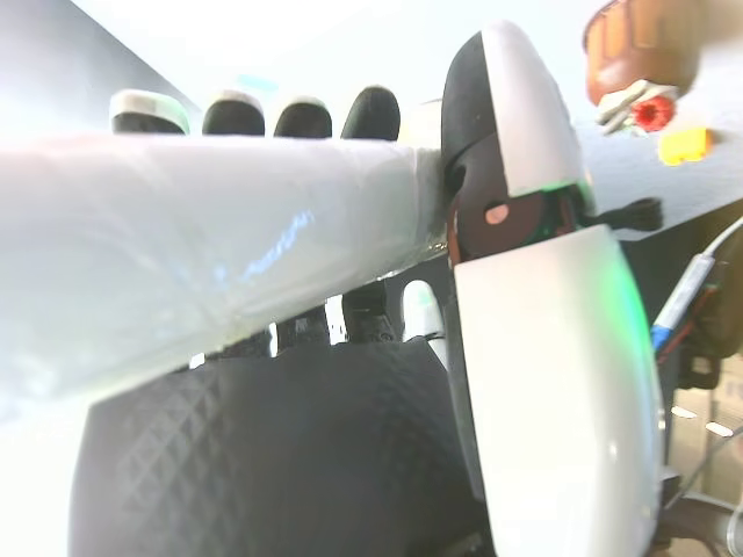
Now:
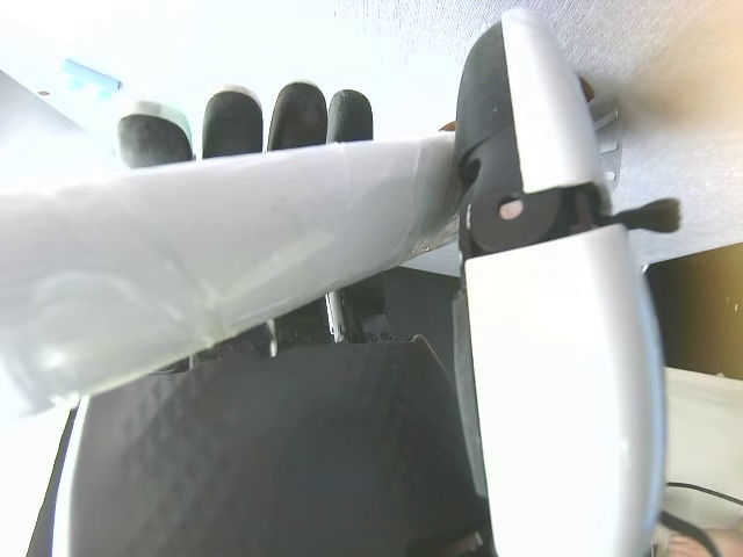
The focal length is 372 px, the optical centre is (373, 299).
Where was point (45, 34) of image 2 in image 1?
[221, 61]
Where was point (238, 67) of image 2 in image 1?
[367, 59]
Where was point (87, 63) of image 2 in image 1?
[247, 80]
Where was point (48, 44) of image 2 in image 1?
[220, 70]
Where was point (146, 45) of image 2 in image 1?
[297, 55]
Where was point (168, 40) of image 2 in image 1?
[315, 46]
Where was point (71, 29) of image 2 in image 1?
[241, 53]
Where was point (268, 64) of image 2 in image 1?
[393, 51]
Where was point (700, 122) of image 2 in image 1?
out of view
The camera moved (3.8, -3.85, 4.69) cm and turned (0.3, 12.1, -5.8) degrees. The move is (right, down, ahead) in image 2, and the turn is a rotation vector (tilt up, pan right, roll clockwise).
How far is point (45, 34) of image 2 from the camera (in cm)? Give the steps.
Same point in image 1: (221, 61)
Lens distortion: too large to triangulate
Depth by eye ≈ 19.6 cm
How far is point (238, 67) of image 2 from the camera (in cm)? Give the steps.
Same point in image 1: (367, 59)
Lens distortion: too large to triangulate
Depth by eye ≈ 21.5 cm
